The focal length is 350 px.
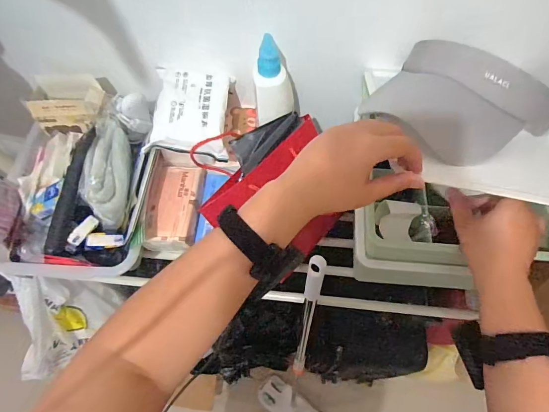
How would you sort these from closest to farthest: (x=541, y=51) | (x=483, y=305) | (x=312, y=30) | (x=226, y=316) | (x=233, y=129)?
1. (x=226, y=316)
2. (x=483, y=305)
3. (x=541, y=51)
4. (x=312, y=30)
5. (x=233, y=129)

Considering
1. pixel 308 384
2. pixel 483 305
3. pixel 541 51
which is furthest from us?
pixel 308 384

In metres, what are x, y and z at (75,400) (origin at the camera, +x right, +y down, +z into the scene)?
(-0.132, 0.129, 0.232)

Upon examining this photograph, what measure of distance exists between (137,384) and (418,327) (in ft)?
2.167

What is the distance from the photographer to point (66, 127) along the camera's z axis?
2.045ft

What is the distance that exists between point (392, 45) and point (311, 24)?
14.1 cm

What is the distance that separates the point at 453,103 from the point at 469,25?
0.709 ft

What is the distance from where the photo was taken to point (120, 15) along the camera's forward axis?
54.0 centimetres

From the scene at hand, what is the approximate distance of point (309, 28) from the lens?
1.917 feet

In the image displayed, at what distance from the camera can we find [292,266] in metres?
0.597

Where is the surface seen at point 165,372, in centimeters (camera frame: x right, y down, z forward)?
(-9.0, 13.7, 28.6)

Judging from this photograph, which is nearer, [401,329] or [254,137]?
[254,137]

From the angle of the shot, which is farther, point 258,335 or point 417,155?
point 258,335

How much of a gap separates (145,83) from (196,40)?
149mm

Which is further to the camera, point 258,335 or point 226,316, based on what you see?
point 258,335

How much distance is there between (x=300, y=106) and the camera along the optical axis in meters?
0.679

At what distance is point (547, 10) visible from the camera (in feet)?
1.536

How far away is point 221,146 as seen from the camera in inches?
21.62

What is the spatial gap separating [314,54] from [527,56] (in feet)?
1.044

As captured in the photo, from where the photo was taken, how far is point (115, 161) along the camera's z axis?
558 millimetres

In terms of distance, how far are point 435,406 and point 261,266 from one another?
1081 millimetres

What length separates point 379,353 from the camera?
31.25 inches

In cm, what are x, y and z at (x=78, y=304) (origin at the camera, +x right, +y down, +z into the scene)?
(-43.1, 21.6, 76.6)
